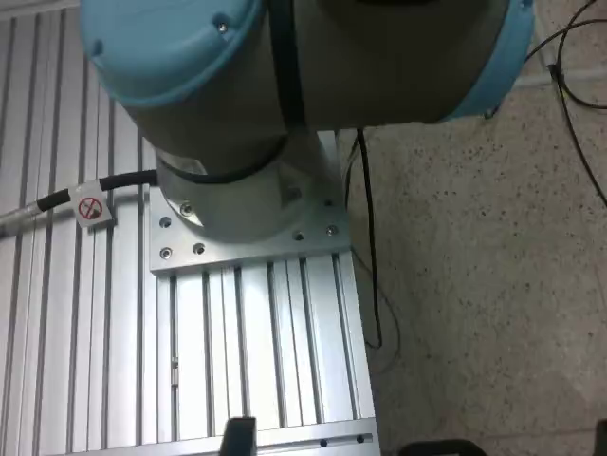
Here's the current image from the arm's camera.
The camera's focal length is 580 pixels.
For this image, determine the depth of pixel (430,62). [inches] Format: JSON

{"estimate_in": 12.4}

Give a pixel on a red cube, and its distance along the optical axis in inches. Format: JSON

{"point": null, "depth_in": null}

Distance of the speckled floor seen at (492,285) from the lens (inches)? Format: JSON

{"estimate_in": 51.1}

